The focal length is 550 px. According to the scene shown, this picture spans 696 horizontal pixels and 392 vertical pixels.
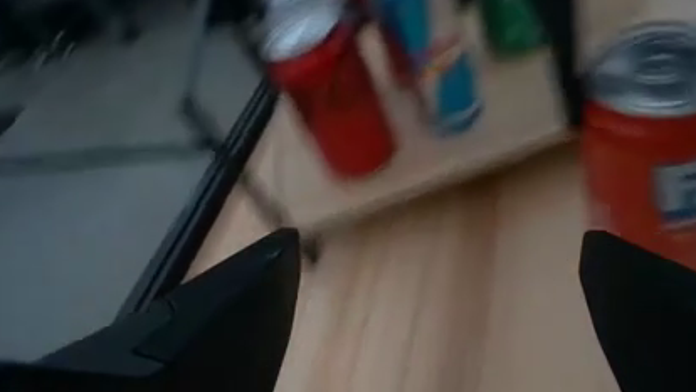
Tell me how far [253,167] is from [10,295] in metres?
1.963

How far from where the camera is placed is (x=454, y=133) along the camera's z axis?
427 mm

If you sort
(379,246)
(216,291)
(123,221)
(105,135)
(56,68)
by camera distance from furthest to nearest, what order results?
(56,68), (105,135), (123,221), (379,246), (216,291)

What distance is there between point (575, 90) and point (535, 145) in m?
0.194

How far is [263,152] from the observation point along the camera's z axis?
0.556 m

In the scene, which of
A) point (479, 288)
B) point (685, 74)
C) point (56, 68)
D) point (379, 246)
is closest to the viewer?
point (685, 74)

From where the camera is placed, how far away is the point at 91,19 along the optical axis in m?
3.728

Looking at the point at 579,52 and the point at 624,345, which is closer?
the point at 624,345

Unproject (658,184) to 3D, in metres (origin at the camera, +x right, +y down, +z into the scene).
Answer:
(0.119, -0.004, 0.199)

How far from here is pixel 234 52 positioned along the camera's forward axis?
2903mm

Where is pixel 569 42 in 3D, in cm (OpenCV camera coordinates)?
(8.6, -6.0, 20.2)

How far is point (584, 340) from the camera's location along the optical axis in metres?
0.327

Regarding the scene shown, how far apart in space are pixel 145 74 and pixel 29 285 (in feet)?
4.574

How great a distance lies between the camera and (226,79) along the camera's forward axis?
272.4cm

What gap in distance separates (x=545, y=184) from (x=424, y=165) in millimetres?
98

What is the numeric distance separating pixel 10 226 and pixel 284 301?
278.9 cm

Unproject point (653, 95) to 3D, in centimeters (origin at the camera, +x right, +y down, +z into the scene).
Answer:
(11.3, -3.7, 18.9)

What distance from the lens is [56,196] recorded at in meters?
2.531

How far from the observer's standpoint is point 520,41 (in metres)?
0.452

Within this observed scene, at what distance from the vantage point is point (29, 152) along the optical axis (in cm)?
292.9

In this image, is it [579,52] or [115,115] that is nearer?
[579,52]

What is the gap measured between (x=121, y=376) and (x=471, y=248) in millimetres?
368

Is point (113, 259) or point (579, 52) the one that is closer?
point (579, 52)
